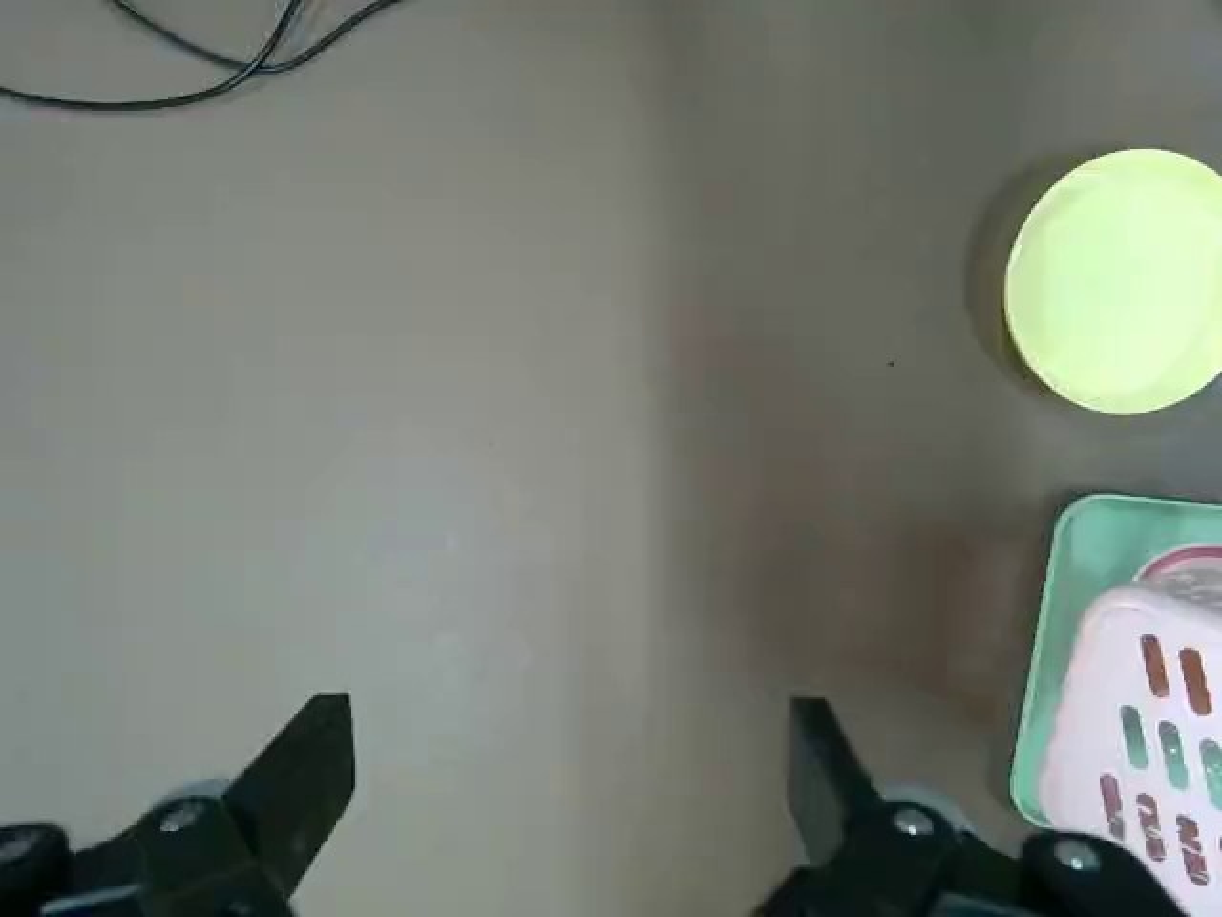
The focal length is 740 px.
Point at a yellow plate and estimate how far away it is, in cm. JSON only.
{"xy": [1114, 276], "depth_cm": 53.8}
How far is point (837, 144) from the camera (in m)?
0.530
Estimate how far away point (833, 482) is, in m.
0.555
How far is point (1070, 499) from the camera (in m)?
0.560
